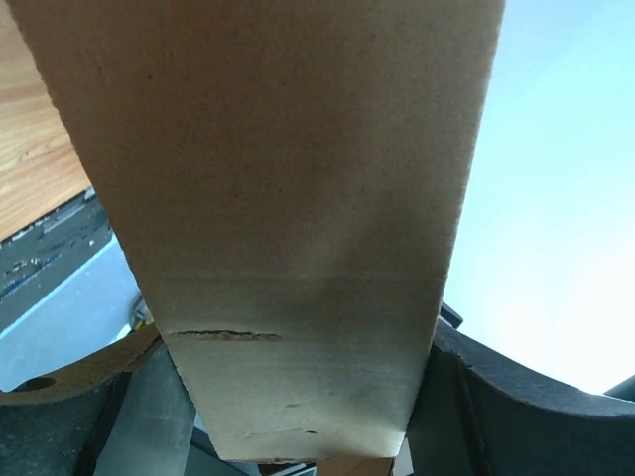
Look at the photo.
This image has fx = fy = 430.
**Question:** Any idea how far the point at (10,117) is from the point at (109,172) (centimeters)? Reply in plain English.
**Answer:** It comes to 25.4cm.

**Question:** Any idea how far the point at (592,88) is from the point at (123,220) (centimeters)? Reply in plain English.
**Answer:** It comes to 77.8cm.

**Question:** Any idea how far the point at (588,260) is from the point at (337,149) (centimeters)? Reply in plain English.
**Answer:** It comes to 83.1cm.

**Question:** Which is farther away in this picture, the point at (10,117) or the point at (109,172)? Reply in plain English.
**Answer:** It would be the point at (10,117).

